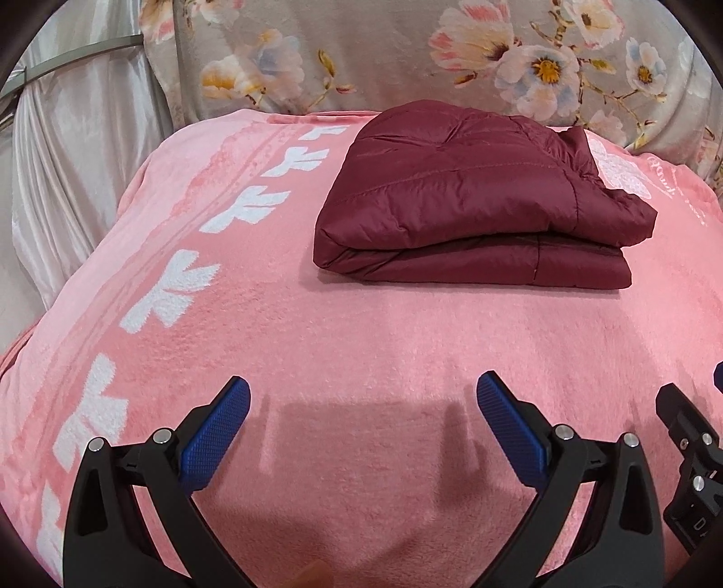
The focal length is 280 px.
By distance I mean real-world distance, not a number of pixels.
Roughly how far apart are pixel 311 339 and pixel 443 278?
0.092 meters

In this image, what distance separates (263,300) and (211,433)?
128 mm

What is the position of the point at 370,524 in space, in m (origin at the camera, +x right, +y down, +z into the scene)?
(0.004, 0.097, 0.087)

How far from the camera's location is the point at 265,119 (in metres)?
0.541

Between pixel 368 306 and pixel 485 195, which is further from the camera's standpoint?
pixel 368 306

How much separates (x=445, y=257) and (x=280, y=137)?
475 millimetres

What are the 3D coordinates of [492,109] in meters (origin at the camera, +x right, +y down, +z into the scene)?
(0.293, -0.410, 0.470)

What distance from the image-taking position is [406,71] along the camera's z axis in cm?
42.8

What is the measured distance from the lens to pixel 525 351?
0.448ft

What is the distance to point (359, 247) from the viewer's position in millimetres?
170

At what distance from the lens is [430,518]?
0.086m

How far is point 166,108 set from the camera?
434 millimetres

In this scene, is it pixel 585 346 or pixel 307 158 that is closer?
pixel 585 346

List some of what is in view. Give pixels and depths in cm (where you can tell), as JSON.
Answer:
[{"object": "maroon padded jacket", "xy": [475, 204], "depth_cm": 14.5}, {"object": "floral cover", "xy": [407, 50]}, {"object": "pink blanket", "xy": [362, 344], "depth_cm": 15.8}]

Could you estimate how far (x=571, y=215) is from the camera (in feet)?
0.425

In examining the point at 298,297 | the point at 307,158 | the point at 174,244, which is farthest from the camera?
the point at 307,158

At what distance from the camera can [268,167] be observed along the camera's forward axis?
0.419 metres

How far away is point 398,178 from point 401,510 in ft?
0.595
